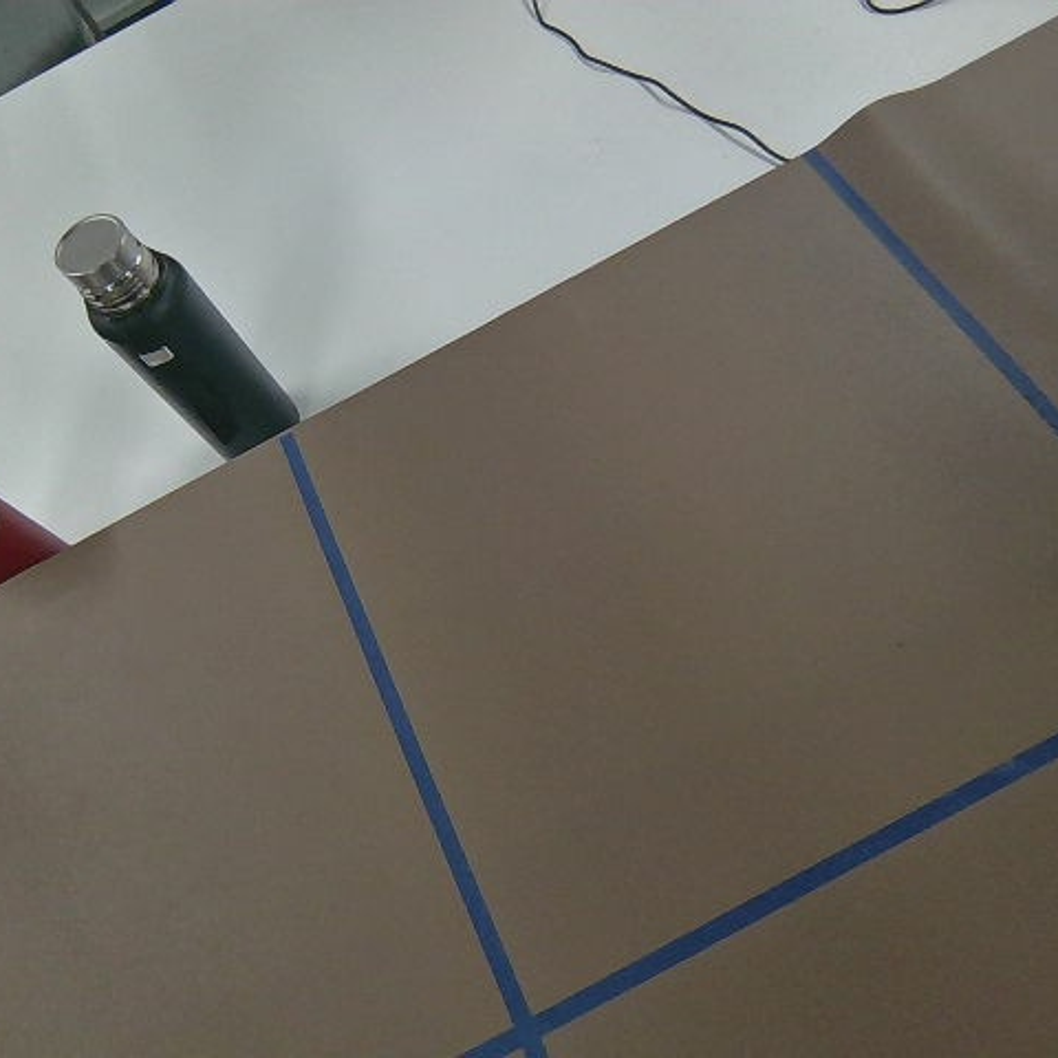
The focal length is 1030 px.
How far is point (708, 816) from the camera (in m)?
0.520
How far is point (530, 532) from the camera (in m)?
0.612
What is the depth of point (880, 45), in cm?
85.0
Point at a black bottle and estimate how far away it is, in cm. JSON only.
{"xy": [146, 307], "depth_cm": 64.9}
